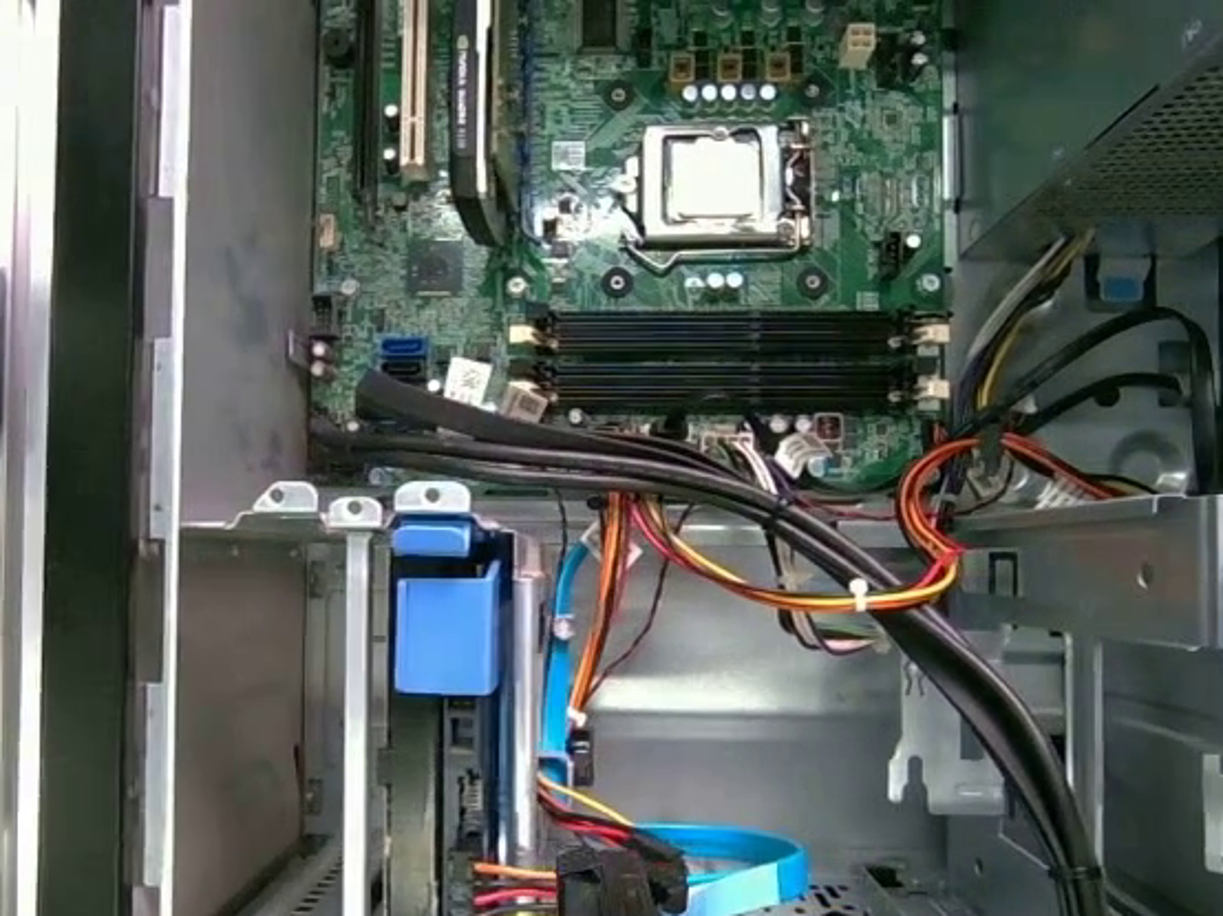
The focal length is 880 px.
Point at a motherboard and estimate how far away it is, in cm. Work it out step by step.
Location: (623, 215)
Edges: (314, 243), (943, 243)
Size in pixels = 943 − 314 = 629 px
True size ≈ 24.5 cm
Distance from the camera = focal length × true size / size in pixels = 880 × 24.5 / 629 = 34.3 cm
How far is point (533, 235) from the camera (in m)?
0.340
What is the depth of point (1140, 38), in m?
0.225
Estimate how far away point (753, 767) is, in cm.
34.8
